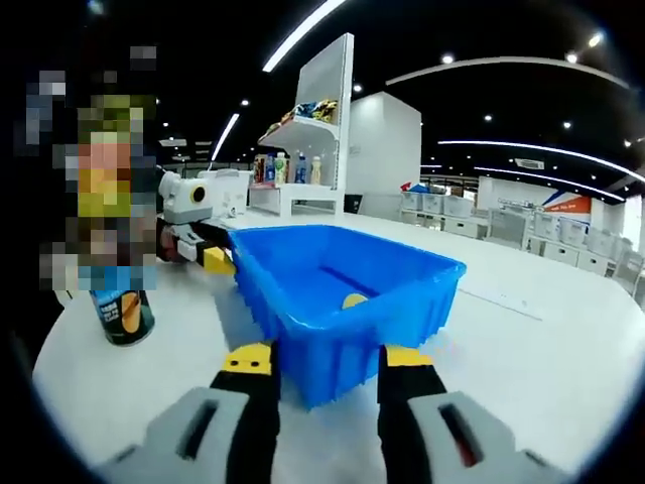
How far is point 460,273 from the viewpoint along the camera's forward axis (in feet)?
0.503

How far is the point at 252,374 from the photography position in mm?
67

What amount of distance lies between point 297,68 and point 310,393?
3603 mm

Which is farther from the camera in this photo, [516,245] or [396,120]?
[396,120]

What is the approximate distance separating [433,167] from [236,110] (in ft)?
17.249

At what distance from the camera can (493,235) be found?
1.705 metres

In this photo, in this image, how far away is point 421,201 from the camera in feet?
8.071

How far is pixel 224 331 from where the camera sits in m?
0.171

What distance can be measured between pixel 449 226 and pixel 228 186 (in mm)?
2134

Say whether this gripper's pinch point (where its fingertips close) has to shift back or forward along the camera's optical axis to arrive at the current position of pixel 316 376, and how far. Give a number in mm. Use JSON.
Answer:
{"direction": "back", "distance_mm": 37}

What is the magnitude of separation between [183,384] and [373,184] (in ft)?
9.638

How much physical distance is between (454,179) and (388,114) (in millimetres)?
3540

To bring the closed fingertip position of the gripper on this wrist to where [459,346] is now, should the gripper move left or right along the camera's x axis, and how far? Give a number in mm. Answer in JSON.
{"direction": "right", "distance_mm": 109}

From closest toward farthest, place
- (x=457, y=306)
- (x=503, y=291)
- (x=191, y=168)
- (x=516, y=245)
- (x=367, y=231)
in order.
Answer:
(x=457, y=306)
(x=503, y=291)
(x=367, y=231)
(x=516, y=245)
(x=191, y=168)

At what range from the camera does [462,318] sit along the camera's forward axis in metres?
0.211

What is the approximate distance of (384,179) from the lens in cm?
279.9

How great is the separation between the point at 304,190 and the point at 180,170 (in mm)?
6389

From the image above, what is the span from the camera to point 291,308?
9.4 centimetres

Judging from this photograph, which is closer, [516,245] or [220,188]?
[220,188]

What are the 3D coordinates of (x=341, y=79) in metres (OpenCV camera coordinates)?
(0.045, -1.031, 1.044)

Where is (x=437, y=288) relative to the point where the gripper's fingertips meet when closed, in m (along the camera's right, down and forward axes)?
(0.060, -0.025, 0.004)

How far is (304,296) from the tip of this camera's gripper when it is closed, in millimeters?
122

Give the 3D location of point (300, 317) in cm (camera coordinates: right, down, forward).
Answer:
(-1.4, 3.2, 8.8)

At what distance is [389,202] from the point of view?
2.073 meters

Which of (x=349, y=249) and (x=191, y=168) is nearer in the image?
(x=349, y=249)

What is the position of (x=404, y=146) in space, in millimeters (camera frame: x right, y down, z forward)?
(1102, -1514, 2955)

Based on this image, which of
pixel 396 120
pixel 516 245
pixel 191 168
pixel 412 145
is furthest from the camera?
pixel 191 168
